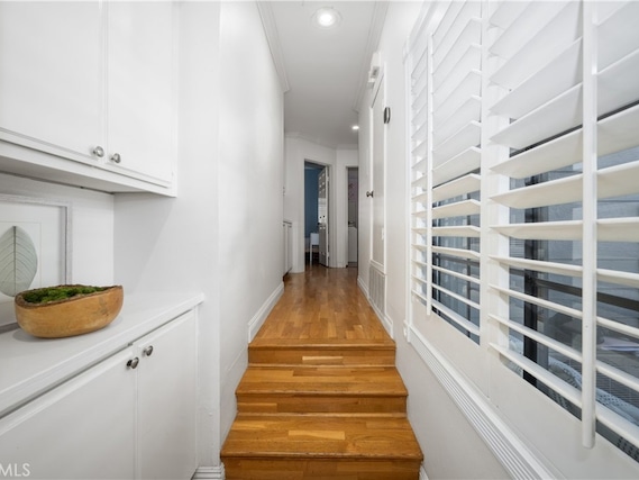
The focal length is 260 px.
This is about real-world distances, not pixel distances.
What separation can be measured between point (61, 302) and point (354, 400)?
4.82 feet

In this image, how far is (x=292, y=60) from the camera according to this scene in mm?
2841

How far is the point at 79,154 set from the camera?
79cm

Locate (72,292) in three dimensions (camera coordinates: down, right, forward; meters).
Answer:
(0.16, -0.76, 0.82)

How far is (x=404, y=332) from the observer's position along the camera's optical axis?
1.56m

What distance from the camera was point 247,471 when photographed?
1323mm

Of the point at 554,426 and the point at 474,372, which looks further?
the point at 474,372

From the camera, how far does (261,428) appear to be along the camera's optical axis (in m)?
1.47

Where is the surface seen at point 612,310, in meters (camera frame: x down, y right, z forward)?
(0.14, 0.56, 0.50)

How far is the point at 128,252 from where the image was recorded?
50.7 inches

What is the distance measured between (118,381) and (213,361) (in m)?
0.52

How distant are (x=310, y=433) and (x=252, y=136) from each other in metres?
1.93

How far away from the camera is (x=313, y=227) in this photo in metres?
8.19

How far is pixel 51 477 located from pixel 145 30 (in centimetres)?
144

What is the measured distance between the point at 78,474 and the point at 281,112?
3.39m

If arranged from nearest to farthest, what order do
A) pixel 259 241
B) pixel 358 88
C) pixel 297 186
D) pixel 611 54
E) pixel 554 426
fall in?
1. pixel 611 54
2. pixel 554 426
3. pixel 259 241
4. pixel 358 88
5. pixel 297 186

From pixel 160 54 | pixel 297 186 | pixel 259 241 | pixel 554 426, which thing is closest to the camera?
pixel 554 426

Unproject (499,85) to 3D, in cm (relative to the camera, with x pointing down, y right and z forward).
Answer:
(-39, 46, 67)

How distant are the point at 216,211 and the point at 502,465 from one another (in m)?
1.36

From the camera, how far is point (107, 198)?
1248mm

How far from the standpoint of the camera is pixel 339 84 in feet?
10.8

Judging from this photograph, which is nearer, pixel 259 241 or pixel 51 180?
pixel 51 180

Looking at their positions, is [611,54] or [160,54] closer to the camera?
[611,54]
